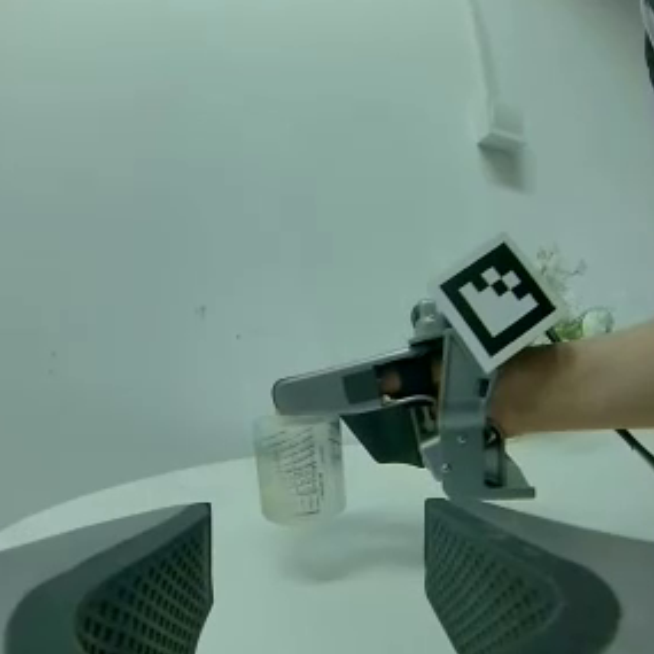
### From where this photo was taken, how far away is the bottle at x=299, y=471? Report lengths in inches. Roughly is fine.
9 in

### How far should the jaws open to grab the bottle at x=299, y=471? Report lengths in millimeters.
62 mm

